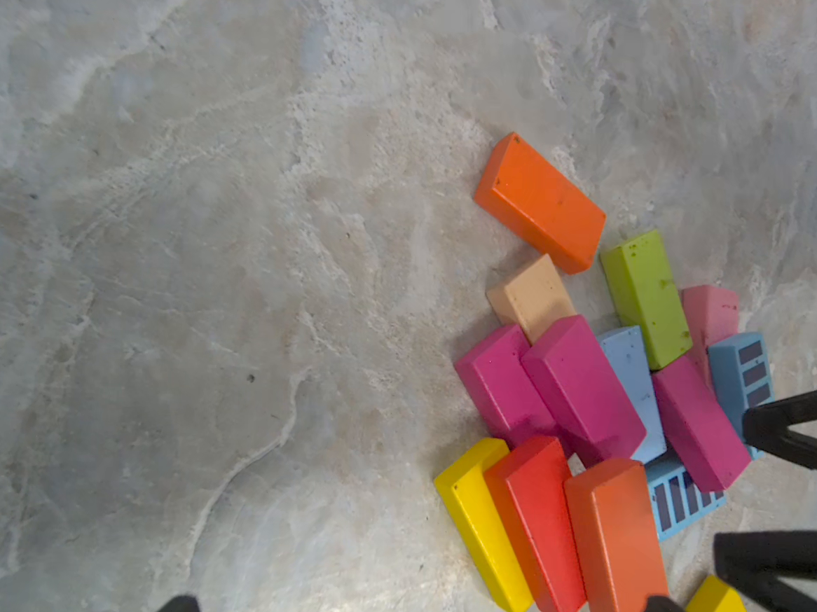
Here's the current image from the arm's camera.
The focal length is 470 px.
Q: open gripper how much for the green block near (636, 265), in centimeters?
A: About 3.3cm
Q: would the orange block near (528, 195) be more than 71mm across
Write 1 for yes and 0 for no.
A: 0
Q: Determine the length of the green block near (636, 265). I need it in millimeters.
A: About 61mm
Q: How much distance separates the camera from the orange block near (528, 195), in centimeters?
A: About 20.3cm
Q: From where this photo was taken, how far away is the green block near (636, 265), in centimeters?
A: About 23.1cm
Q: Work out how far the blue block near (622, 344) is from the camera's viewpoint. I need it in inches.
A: About 8.8in
